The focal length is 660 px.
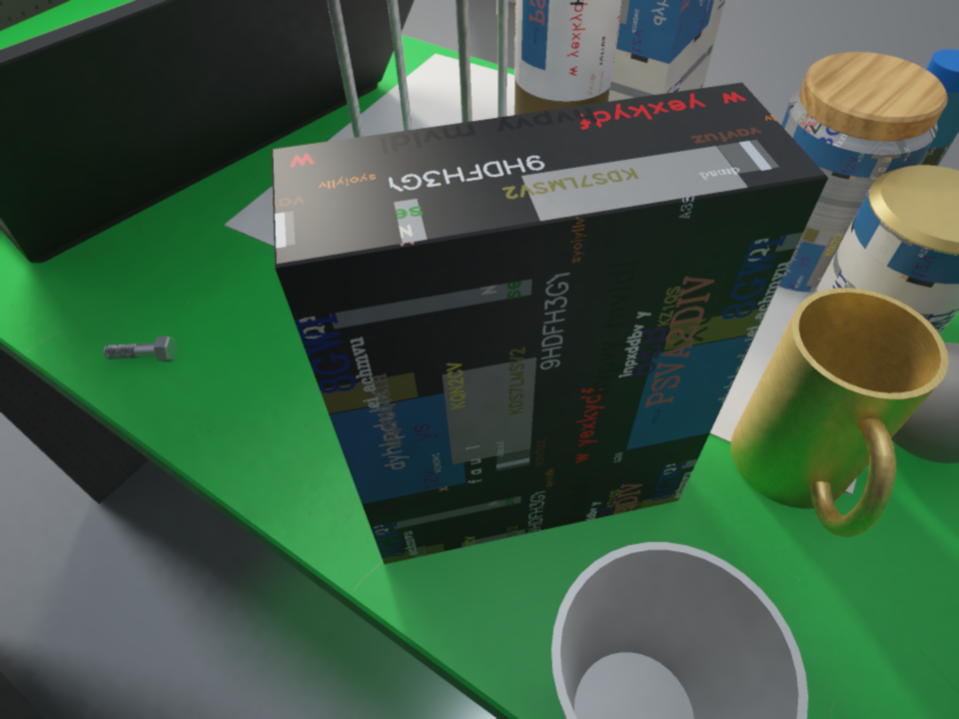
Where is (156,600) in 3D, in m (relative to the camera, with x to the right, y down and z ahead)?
(-0.529, 0.395, 1.078)

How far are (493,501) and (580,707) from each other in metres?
0.101

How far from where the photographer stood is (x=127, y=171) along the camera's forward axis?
0.480 m

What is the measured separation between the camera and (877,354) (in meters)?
0.337

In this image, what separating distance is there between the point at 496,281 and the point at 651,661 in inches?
8.49

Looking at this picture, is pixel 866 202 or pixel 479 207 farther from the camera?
pixel 866 202

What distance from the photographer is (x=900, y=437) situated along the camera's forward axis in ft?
1.184

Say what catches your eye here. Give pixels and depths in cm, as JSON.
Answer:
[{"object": "mug", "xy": [831, 416], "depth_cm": 30.1}, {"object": "laptop", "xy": [164, 103], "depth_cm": 43.8}]

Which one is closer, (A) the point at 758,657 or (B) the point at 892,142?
(A) the point at 758,657

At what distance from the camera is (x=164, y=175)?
52.1 centimetres

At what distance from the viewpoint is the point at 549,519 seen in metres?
0.352

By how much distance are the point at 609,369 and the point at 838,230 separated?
25.2 cm

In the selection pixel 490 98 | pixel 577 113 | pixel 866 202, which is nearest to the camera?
pixel 577 113

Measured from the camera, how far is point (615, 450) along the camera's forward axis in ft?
1.008

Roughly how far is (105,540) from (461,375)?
45.50 inches

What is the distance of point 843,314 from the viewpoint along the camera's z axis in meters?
0.332

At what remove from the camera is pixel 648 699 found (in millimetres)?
304

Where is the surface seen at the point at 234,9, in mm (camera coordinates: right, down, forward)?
(-150, -214, 403)
